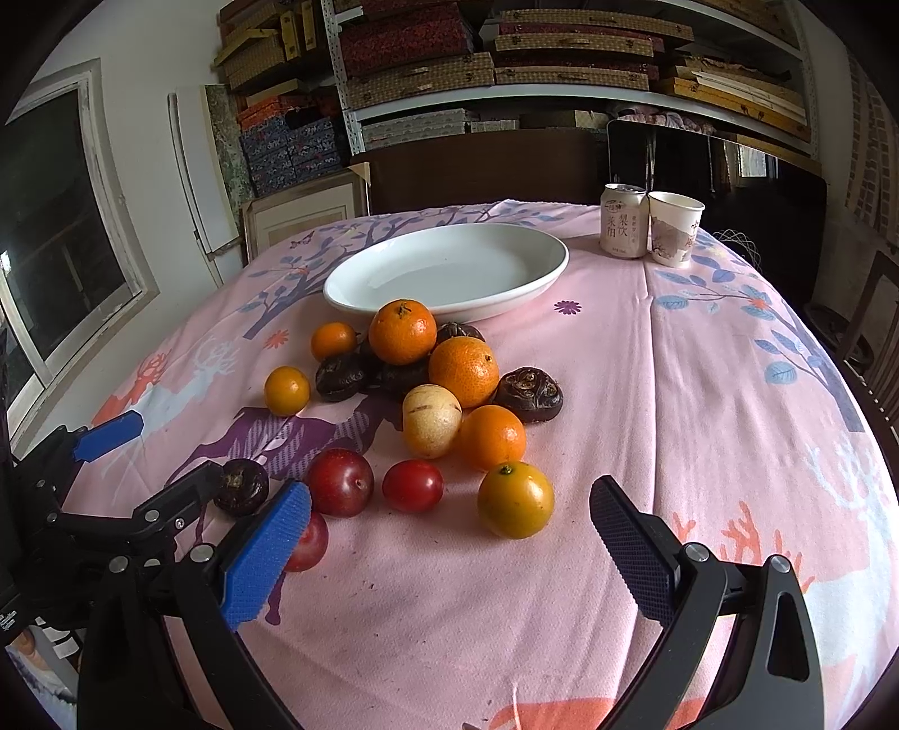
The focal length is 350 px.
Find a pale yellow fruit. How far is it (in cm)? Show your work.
Pixel: (431, 420)
Endpoints: (403, 421), (461, 421)
Size in the image = 461 - 403 = 58 px
Real size ≈ 3.1 cm
Distance = focal length * real size / size in the image = 350 * 3.1 / 58 = 18.7 cm
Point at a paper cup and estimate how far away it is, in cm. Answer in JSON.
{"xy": [674, 227], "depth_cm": 31.0}
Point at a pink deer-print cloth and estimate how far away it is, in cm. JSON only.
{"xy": [702, 393], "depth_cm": 20.0}
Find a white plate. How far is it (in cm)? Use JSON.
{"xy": [449, 269], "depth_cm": 38.6}
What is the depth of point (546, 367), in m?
0.250
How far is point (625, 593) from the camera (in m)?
0.123
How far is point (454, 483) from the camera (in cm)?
19.0
